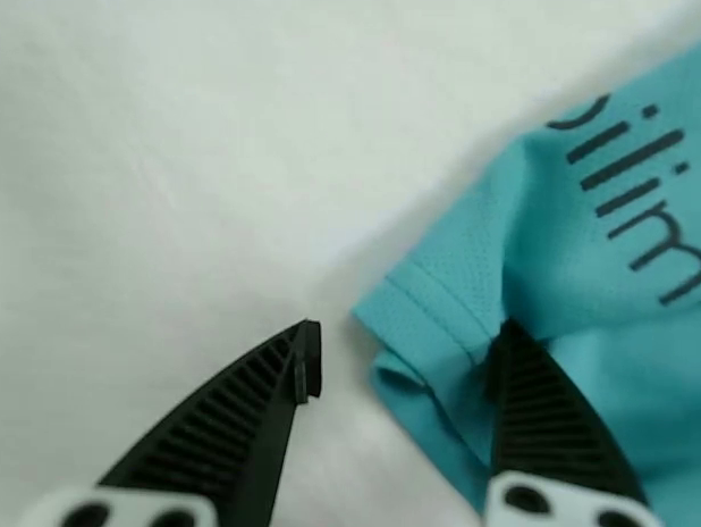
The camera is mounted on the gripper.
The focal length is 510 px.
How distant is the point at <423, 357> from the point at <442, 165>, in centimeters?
about 4.5 cm

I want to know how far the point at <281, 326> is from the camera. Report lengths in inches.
about 5.3 in

